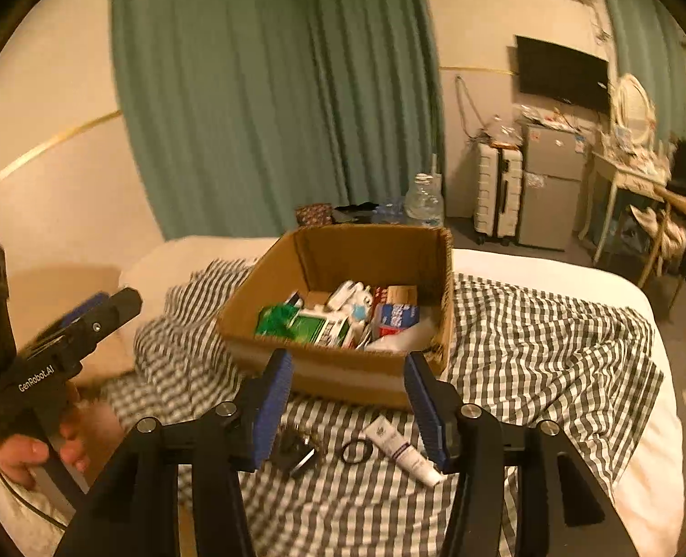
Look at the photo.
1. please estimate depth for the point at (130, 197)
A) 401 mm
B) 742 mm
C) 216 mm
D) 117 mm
B) 742 mm
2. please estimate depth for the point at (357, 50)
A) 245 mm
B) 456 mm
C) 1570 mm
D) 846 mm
C) 1570 mm
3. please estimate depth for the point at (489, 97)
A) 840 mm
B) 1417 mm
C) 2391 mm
B) 1417 mm
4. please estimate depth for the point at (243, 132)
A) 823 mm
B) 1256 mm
B) 1256 mm
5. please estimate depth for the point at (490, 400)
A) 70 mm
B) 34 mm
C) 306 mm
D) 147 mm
C) 306 mm
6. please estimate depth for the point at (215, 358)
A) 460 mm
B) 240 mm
A) 460 mm
